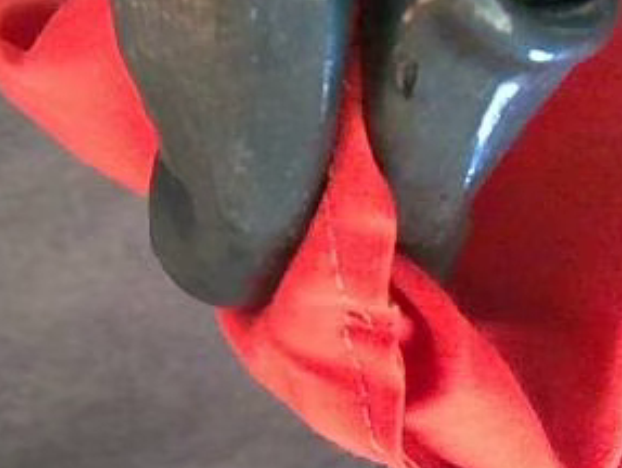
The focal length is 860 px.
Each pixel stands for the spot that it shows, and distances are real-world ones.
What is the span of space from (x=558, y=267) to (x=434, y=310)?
3.7cm

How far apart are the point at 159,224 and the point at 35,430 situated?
53.4 cm

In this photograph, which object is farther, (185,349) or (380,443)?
(185,349)

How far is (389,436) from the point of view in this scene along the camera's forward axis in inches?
3.01

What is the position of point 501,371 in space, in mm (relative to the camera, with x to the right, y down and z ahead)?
(17, 12, 75)

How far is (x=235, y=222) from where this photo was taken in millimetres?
68

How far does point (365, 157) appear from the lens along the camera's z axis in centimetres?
6.6

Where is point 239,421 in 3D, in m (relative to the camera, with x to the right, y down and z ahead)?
(-0.055, 0.144, 0.642)

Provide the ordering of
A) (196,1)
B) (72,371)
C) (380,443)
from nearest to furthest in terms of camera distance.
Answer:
(196,1) < (380,443) < (72,371)

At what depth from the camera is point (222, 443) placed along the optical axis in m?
0.66

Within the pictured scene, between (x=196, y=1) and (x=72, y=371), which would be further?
(x=72, y=371)

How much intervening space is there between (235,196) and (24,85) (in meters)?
0.06

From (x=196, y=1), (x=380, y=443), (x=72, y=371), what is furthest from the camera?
(x=72, y=371)

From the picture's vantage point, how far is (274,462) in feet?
2.36

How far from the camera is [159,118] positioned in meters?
0.06

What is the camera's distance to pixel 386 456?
78 millimetres

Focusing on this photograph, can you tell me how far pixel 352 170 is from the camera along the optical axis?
6.6cm

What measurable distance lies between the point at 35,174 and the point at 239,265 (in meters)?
0.39

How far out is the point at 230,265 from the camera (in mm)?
76

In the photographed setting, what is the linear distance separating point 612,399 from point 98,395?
509 mm

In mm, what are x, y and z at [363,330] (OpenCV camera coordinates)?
(4, 8, 72)
